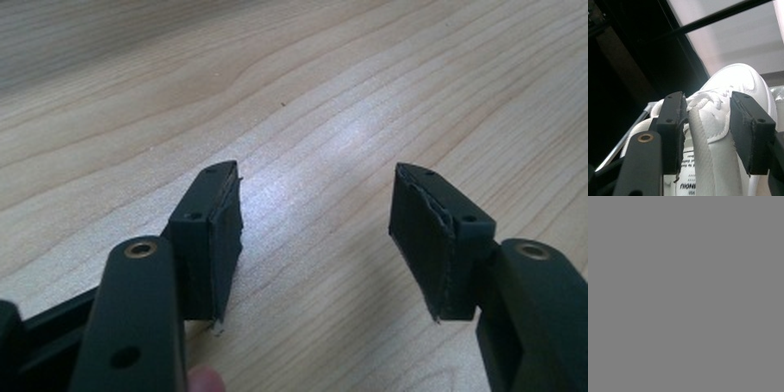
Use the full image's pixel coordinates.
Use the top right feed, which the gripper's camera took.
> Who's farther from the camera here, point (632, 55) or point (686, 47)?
I'd go with point (686, 47).
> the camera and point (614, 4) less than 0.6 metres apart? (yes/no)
No.
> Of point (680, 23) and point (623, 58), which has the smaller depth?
The closer one is point (623, 58).
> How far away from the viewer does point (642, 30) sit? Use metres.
Roughly 1.3 metres.
